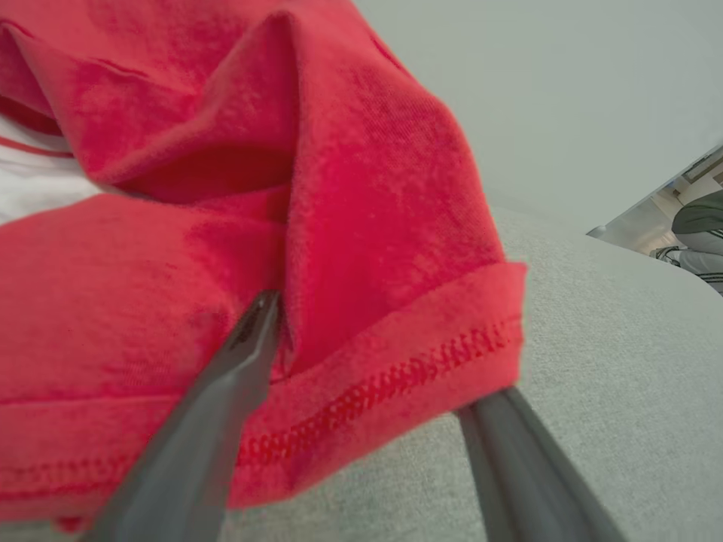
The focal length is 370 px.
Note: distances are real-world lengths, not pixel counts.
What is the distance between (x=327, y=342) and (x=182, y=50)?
0.329 ft

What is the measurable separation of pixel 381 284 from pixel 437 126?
38 mm

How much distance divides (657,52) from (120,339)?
0.785 metres

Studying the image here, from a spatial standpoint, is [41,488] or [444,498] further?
[444,498]

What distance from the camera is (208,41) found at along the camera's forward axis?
0.110 meters

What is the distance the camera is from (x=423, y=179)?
86 millimetres

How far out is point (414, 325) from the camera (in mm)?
81

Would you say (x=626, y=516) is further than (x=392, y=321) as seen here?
Yes

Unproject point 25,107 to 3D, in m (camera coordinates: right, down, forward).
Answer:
(-0.105, -0.052, 0.105)

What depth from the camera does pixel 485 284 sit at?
81 millimetres

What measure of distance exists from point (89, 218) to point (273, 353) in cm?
5.8

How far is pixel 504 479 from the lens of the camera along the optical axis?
63 millimetres

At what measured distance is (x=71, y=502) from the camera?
6.6 centimetres

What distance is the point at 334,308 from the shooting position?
9.0 cm

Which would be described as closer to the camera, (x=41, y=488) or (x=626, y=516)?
(x=41, y=488)

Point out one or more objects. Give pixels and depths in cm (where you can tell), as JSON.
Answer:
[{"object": "red jersey", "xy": [157, 263]}, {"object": "grey sofa", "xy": [610, 376], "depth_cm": 24.2}]

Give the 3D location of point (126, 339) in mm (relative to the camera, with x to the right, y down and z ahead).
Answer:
(-52, 15, 78)

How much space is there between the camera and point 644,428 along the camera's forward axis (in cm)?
22.4
